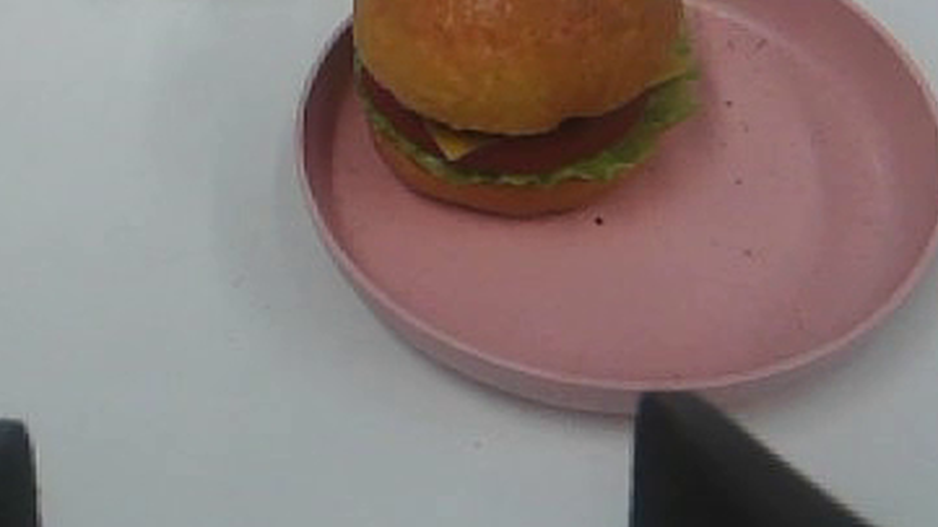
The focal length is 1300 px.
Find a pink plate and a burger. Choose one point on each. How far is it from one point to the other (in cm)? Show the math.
Pink plate: pixel (783, 219), depth ≈ 43.6 cm
Burger: pixel (523, 76), depth ≈ 38.3 cm
Gap across the image ≈ 10.5 cm
Depth gap = 43.6 − 38.3 = 5.3 cm
Total distance = √(gap across the image² + depth gap²) = √(10.5² + 5.3²) = 11.8 cm
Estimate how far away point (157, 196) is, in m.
0.466
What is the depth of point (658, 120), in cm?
42.7
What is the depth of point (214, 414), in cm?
40.7
